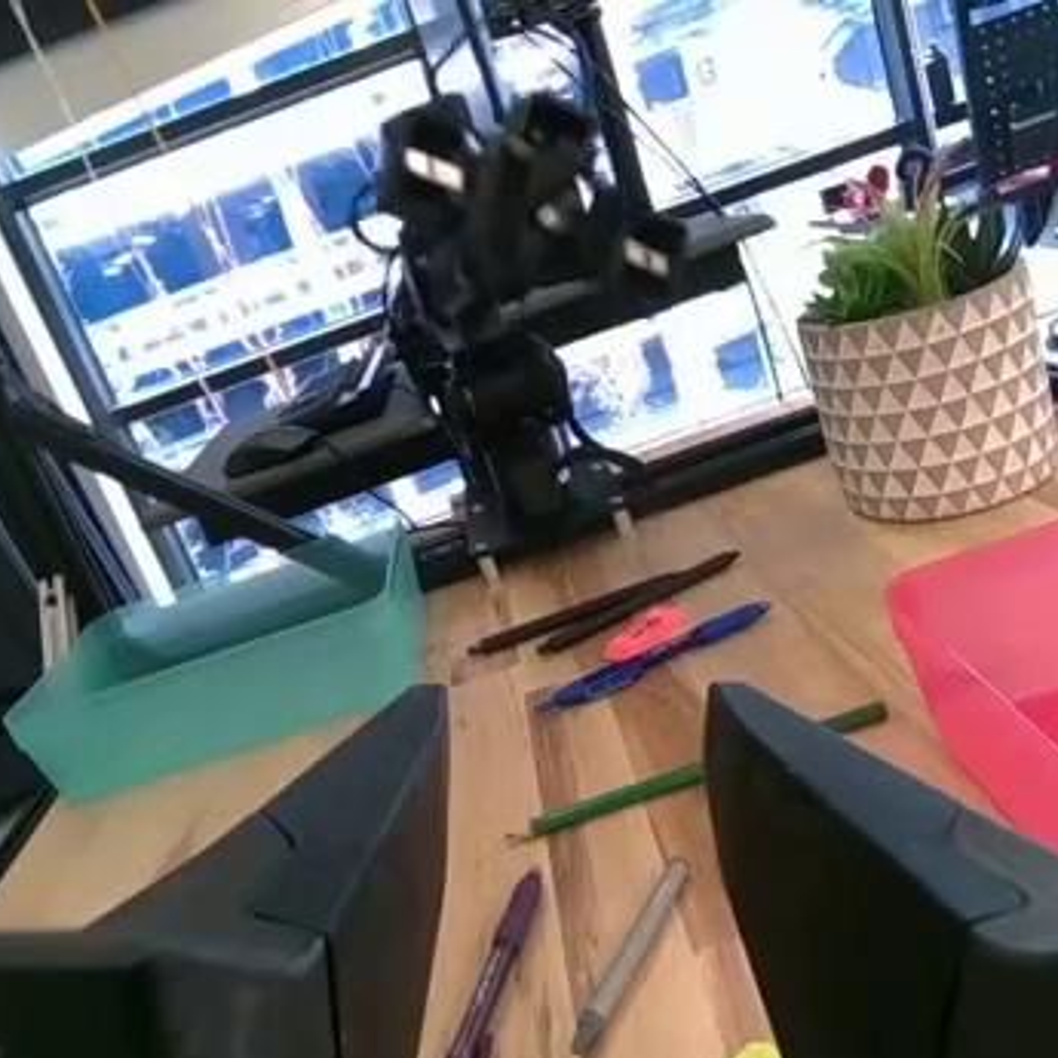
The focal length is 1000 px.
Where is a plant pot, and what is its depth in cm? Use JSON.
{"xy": [927, 378], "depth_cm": 56.0}
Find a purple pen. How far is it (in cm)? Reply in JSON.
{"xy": [513, 936], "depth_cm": 37.0}
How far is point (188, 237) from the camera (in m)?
3.374
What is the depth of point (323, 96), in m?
3.229
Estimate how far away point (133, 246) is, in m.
3.391
